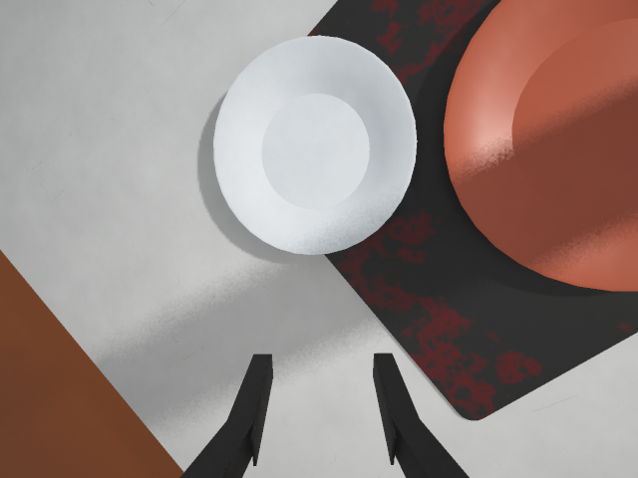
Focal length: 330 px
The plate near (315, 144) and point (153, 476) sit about 191.7 cm from each other.
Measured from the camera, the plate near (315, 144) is 28.8 cm away.
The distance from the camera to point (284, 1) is 28.6 cm.
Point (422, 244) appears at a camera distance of 27.8 cm.
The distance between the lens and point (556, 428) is 27.0 cm.
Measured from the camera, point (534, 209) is 24.5 cm away.
